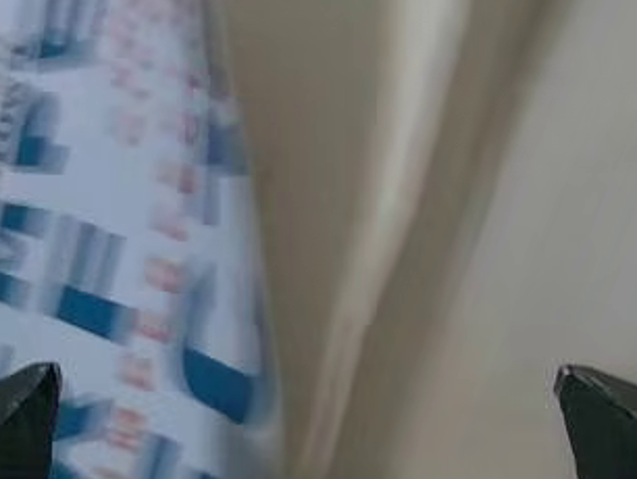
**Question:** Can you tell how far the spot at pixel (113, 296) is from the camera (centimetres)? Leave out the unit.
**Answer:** 16.7

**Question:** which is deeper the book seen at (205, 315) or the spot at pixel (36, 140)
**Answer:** spot at pixel (36, 140)

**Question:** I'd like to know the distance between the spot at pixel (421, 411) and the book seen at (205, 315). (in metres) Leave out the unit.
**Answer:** 0.040

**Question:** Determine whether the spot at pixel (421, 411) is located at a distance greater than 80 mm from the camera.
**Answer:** yep

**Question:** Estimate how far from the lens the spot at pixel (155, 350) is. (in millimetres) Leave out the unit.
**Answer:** 150

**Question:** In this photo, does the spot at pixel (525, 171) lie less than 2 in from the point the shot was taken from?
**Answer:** nope

